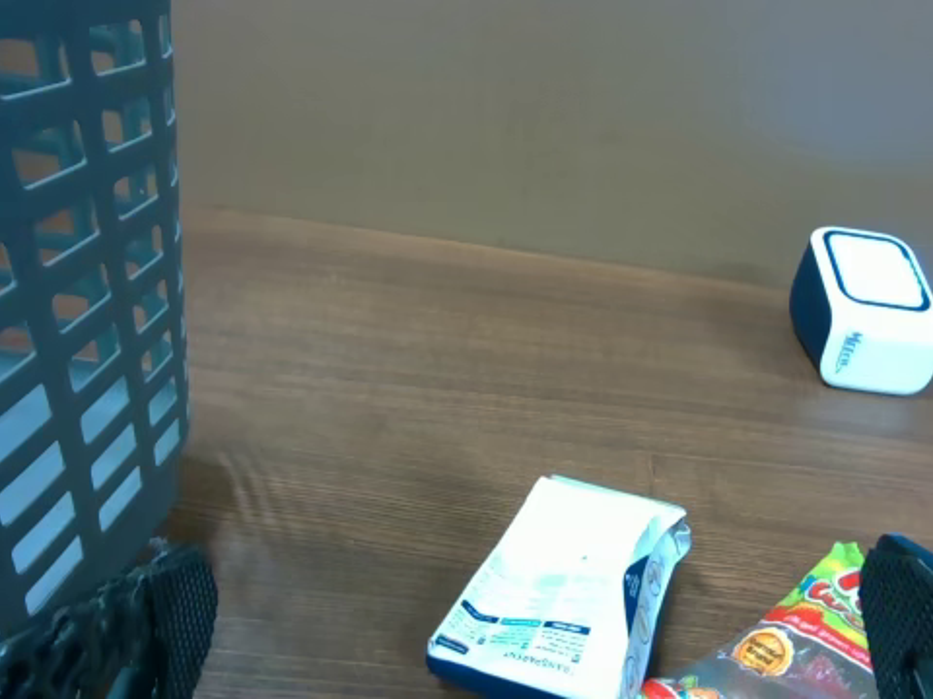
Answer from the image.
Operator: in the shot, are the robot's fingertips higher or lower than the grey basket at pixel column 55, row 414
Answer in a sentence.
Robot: In the shot, the robot's fingertips appear lower than the grey basket at pixel column 55, row 414.
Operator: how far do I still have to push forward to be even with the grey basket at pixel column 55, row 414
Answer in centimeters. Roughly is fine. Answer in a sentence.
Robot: Ignoring sideways offset, the grey basket is ahead of the fingertips along the gripper's pointing direction by 9 centimetres.
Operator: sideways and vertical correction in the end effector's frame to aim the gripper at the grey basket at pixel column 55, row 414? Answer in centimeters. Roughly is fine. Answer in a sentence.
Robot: The alignment correction needed for the grey basket at pixel column 55, row 414 in the gripper frame is 15 centimetres to the left and 3 centimetres down.
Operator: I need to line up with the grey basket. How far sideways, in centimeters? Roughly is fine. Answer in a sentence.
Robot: The arm's lateral step to align the jaws with the grey basket is 15 centimetres to the left.
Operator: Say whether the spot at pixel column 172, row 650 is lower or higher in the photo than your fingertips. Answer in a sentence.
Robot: In the photo, the spot at pixel column 172, row 650 appears lower than the fingertips.
